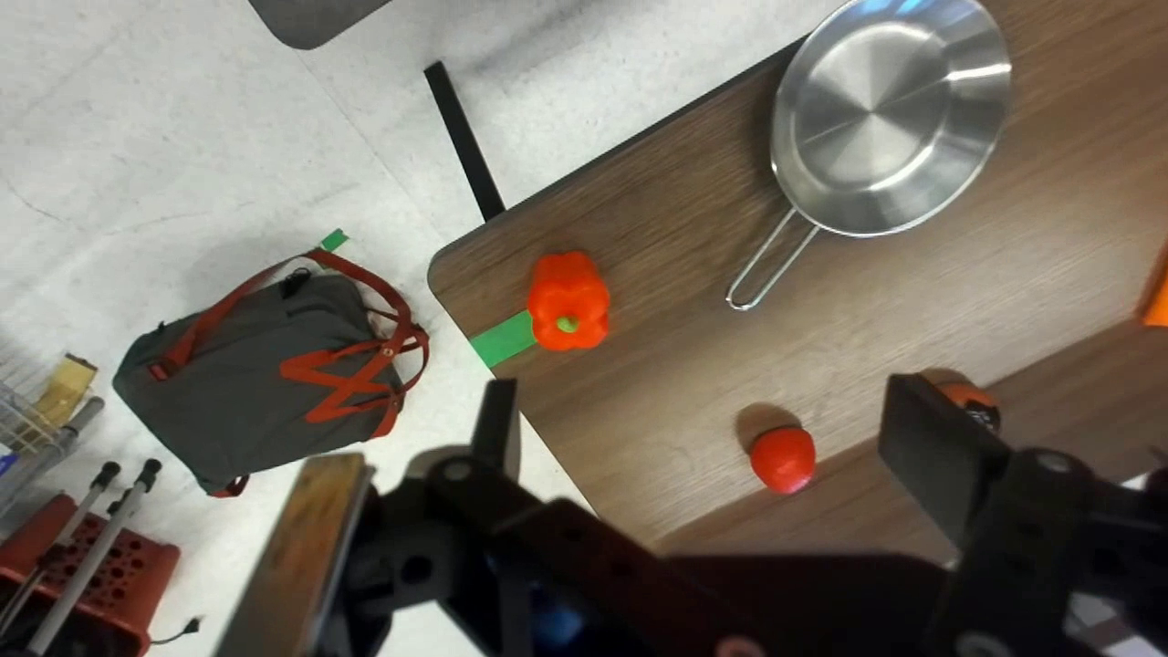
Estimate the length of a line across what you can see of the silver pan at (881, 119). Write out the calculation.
True size ≈ 12.3 cm
Edges: (771, 134), (971, 183)
Size in the image = sqrt((971 - 771)^2 + (183 - 134)^2) = 206 px
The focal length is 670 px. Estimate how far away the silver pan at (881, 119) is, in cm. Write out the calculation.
Depth = focal length * true size / size in the image = 670 * 12.3 / 206 = 40.0 cm
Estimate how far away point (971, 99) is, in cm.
37.6
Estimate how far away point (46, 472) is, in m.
1.101
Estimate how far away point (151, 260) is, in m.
1.053
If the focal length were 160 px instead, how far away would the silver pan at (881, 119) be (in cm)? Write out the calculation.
Depth = focal length * true size / size in the image = 160 * 12.3 / 206 = 9.6 cm
